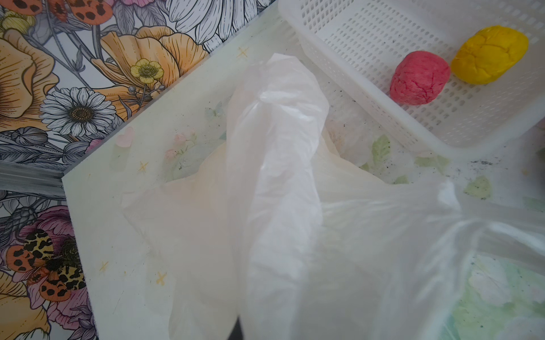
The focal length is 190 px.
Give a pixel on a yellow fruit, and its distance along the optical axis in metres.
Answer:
[491,54], 0.262 metres

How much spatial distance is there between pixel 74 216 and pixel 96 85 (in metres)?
0.28

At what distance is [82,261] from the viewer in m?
0.40

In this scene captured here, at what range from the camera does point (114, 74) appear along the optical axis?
0.40 meters

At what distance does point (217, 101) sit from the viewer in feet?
1.39

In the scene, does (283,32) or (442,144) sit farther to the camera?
(283,32)

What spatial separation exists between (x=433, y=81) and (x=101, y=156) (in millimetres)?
666

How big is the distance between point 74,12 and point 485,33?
619 millimetres

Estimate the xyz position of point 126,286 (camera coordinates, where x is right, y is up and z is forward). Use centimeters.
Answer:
(-26.5, -22.0, 36.5)

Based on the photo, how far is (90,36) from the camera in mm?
339

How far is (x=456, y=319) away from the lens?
24.9 cm

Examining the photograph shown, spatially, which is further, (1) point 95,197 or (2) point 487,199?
(1) point 95,197

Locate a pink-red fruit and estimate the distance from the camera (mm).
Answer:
[420,78], 270 mm

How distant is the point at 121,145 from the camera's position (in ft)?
1.49

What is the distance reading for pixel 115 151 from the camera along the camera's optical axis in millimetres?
454

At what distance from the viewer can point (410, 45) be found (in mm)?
350

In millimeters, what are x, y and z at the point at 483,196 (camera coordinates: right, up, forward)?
(314, -44, 275)

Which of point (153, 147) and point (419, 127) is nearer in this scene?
point (419, 127)

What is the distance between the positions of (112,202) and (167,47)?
0.34m
